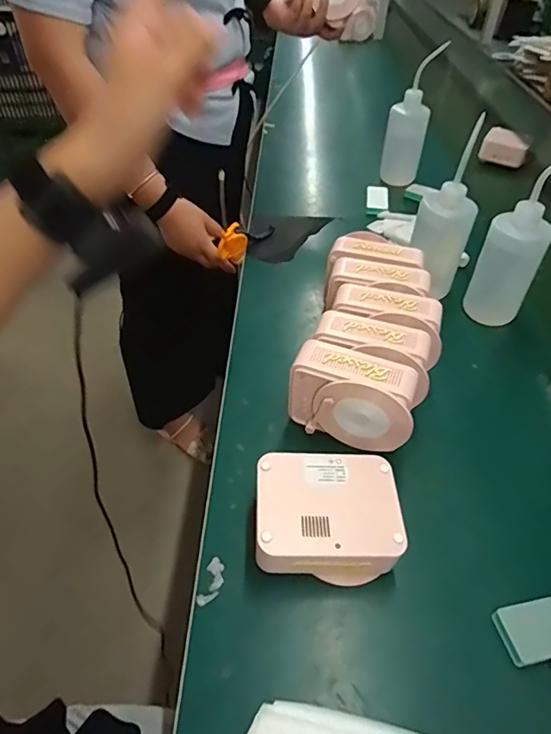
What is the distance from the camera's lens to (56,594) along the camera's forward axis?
129.0 cm

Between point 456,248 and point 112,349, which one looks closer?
point 456,248

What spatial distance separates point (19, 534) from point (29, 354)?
52.6cm

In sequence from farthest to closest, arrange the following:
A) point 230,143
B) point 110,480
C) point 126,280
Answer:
point 110,480 > point 126,280 > point 230,143

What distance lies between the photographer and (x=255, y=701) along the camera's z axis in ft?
1.16

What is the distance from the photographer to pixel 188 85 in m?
0.30

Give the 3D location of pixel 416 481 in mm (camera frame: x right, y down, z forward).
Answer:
(183, 149, 612)

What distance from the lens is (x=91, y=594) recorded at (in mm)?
1313

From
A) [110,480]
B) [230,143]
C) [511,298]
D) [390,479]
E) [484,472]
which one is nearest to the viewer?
[390,479]

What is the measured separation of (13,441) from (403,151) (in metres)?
1.30

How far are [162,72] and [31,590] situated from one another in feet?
4.59

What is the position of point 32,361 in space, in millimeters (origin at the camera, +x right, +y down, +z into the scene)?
(-747, -16, 1446)

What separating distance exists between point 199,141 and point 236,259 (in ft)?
0.70

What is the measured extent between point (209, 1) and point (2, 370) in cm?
114.9

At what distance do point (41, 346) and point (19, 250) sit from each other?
1289mm

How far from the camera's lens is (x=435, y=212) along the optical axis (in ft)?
2.09

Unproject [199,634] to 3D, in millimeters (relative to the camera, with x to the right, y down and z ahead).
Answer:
(-63, 223, 393)

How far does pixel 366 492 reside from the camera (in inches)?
16.89

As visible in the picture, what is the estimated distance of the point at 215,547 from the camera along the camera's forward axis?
0.44m

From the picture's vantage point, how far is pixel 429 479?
60.6cm

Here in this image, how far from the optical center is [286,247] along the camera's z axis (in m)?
0.82

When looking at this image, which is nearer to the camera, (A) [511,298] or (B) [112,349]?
(A) [511,298]

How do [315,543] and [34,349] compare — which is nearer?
[315,543]
